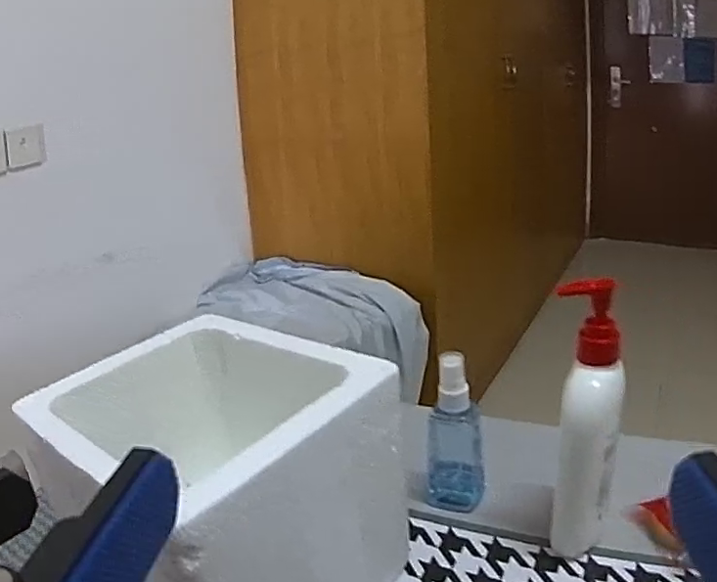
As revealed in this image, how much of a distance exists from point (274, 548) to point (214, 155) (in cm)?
146.0

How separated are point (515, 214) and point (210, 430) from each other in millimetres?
1879

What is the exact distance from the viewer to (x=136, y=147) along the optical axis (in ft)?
4.45

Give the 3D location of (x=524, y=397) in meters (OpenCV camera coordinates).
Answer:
(0.564, 0.368, 1.977)

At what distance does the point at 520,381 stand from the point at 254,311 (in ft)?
3.47

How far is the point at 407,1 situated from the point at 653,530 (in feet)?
4.21

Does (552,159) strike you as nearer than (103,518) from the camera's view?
No

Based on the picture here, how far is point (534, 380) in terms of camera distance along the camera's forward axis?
207.6cm

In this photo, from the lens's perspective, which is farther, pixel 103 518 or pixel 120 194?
pixel 120 194

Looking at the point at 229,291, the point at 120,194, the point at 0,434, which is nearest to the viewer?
the point at 0,434

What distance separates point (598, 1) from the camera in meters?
3.18

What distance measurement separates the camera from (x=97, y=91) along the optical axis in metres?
1.23

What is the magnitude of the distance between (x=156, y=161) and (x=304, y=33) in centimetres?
50.8

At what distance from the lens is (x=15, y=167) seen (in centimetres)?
107.9

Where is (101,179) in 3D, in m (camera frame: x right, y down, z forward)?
(-0.599, -0.252, 1.282)

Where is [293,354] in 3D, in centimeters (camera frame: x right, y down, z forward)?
(-4.1, 4.0, 37.7)

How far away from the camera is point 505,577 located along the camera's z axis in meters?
0.37

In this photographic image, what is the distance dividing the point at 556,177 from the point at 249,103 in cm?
167.7

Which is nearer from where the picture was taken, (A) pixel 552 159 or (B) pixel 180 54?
(B) pixel 180 54

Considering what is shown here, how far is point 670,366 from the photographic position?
6.711 feet

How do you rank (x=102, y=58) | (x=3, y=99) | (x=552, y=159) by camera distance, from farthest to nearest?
(x=552, y=159) → (x=102, y=58) → (x=3, y=99)

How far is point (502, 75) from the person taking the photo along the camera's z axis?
1.86 m

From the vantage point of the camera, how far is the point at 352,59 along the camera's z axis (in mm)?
1433
